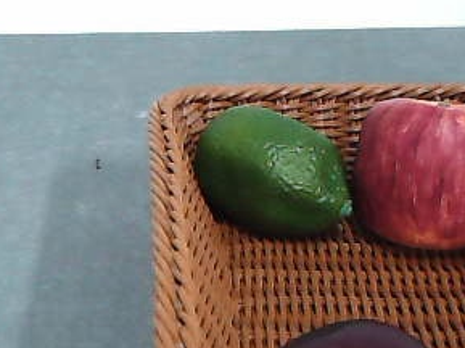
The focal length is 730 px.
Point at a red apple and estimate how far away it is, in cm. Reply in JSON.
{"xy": [436, 161], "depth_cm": 31.8}
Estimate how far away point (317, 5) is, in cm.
70.1
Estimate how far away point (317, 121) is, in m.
0.40
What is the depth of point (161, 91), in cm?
57.7
